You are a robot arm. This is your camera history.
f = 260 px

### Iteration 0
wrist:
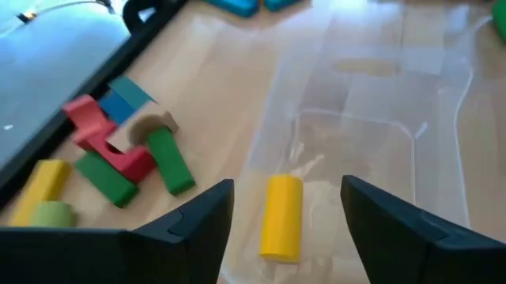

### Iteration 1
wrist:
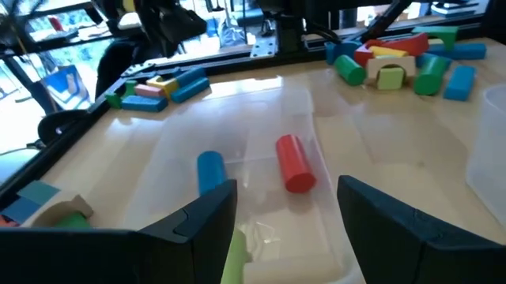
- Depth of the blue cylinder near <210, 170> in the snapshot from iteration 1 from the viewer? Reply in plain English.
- The distance from the camera to the blue cylinder near <210, 170> in the snapshot from iteration 1 is 0.255 m.
